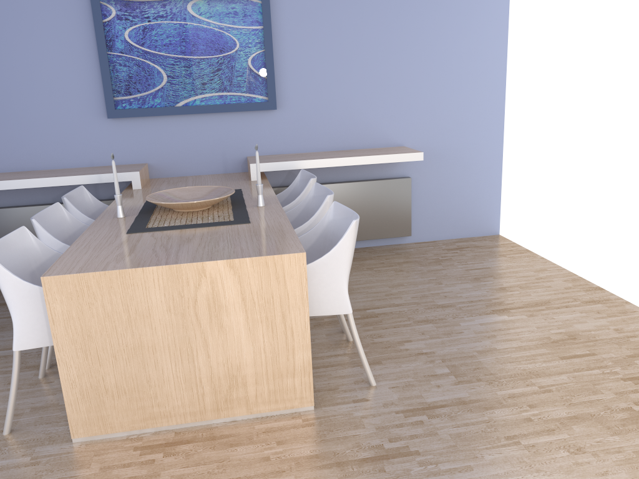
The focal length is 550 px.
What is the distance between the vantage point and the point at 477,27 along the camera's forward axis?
4439 millimetres

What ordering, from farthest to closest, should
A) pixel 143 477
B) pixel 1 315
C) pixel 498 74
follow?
pixel 498 74, pixel 1 315, pixel 143 477

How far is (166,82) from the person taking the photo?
4.08m

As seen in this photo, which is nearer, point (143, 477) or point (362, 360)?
point (143, 477)

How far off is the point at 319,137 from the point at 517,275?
72.5 inches

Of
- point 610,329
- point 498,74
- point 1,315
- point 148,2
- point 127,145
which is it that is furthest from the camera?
point 498,74

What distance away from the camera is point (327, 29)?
167 inches

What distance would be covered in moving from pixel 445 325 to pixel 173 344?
1.62m

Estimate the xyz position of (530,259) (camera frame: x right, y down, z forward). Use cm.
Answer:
(161, 16, 424)

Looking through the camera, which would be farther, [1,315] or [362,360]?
[1,315]

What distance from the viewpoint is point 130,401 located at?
2.25 m

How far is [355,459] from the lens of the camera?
208 cm

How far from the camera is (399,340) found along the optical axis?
3021mm

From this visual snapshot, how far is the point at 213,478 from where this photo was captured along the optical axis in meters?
2.01

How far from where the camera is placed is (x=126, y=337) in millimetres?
2181

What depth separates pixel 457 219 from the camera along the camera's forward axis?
4.84 metres

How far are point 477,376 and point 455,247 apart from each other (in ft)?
7.01

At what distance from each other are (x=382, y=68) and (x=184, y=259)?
2.82 metres

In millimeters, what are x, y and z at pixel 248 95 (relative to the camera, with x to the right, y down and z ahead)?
(-538, -1098, 4205)

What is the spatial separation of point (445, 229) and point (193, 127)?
89.9 inches

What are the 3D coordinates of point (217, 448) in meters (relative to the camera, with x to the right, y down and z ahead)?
(-0.40, 0.82, 2.18)

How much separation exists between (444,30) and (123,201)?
2807 mm

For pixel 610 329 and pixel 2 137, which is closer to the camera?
pixel 610 329
